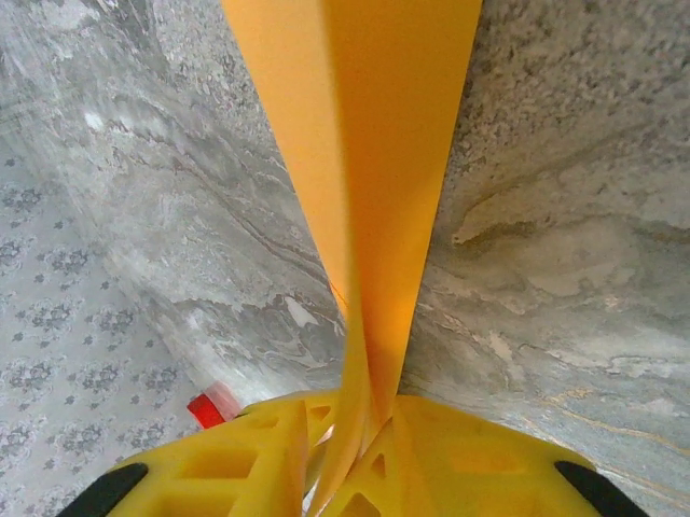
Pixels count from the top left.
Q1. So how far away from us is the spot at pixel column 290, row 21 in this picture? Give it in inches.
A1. Maybe 3.5 inches.

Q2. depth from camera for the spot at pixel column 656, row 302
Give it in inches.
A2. That's 3.0 inches.

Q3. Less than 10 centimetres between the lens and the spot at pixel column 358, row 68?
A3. yes

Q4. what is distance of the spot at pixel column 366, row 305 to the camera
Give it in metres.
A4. About 0.111 metres.

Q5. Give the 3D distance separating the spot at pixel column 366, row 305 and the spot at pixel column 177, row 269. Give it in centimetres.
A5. Estimated: 24.2 centimetres.

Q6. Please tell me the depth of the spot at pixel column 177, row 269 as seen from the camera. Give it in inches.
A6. Depth: 12.4 inches.

